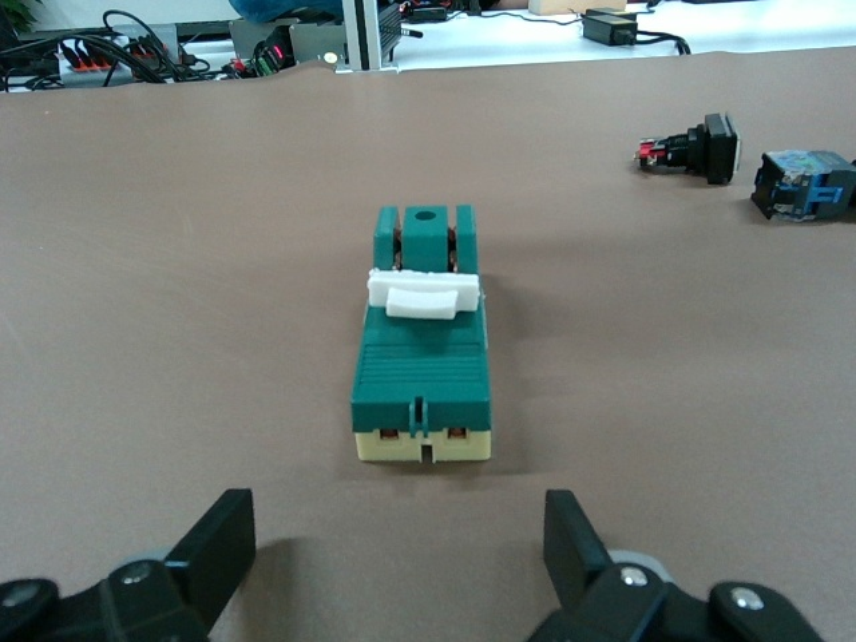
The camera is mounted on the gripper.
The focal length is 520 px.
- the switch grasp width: 1.7 inches
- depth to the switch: 6.6 inches
